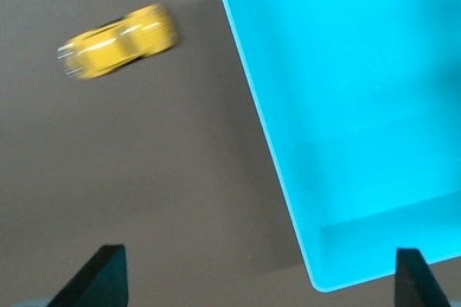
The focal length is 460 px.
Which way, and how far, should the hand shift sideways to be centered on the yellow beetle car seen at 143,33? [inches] Left: 5.5 inches
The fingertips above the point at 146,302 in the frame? Yes
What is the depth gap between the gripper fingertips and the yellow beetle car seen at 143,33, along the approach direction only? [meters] 0.309 meters
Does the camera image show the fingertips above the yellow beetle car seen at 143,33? No
